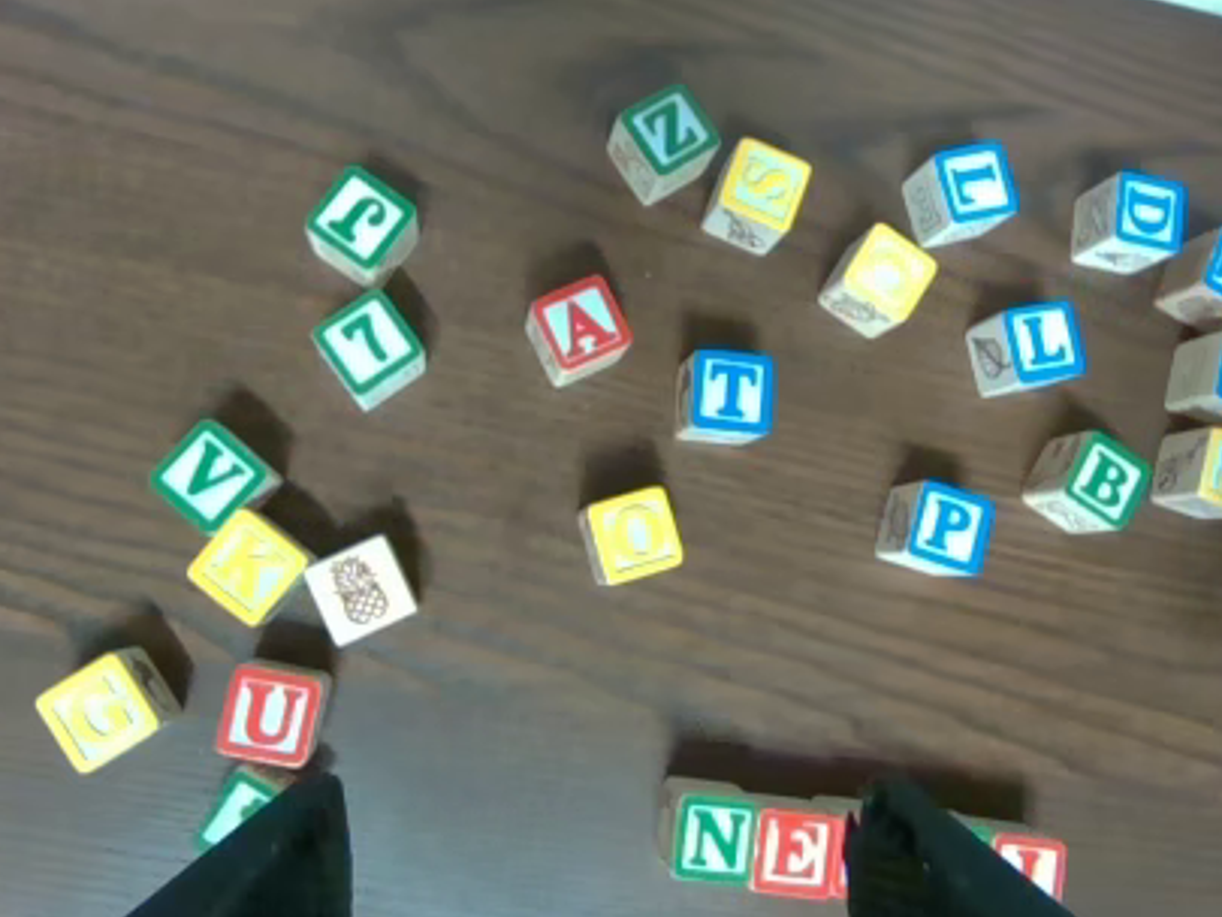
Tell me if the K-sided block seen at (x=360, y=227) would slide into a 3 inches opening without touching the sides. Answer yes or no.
Yes.
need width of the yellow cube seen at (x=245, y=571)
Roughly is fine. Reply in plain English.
The width of the yellow cube seen at (x=245, y=571) is 3 centimeters.
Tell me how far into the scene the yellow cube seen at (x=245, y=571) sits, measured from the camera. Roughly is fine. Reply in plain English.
The estimated depth of the yellow cube seen at (x=245, y=571) from the camera is 34 centimeters.
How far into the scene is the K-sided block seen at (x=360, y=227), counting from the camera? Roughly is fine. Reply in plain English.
The distance from the camera to the K-sided block seen at (x=360, y=227) is 35 centimeters.
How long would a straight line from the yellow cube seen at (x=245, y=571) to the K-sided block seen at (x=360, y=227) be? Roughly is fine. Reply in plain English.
The distance of the yellow cube seen at (x=245, y=571) from the K-sided block seen at (x=360, y=227) is about 13 centimeters.
